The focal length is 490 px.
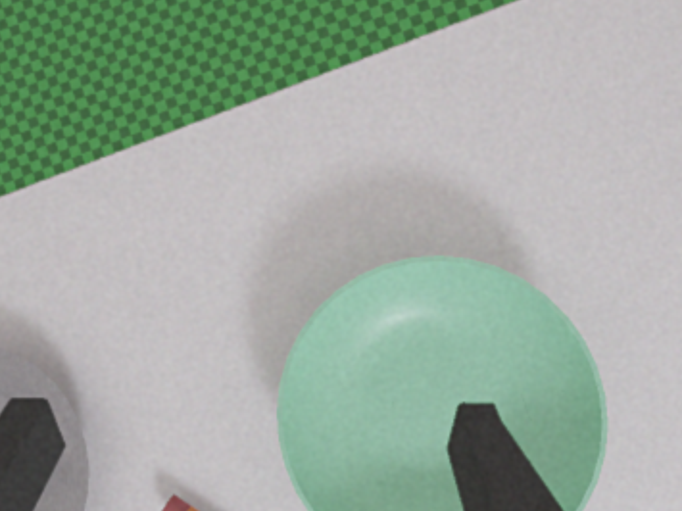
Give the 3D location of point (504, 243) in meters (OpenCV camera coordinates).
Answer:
(0.102, -0.007, 0.314)

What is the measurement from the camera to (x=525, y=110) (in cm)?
32.0

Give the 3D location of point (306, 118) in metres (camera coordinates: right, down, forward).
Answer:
(-0.023, -0.089, 0.324)

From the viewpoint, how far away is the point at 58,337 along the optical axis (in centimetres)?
32.0

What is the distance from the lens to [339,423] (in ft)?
0.986

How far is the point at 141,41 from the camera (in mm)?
1125

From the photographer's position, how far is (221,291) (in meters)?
0.318

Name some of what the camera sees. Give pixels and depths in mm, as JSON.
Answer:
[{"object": "bowl", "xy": [406, 392], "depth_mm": 305}]

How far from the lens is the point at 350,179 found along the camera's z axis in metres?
0.320

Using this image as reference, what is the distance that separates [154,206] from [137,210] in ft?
0.040

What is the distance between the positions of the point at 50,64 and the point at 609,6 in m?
1.204

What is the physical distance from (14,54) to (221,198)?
1.150 m

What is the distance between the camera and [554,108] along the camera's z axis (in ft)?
1.047

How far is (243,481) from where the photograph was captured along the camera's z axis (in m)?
0.308
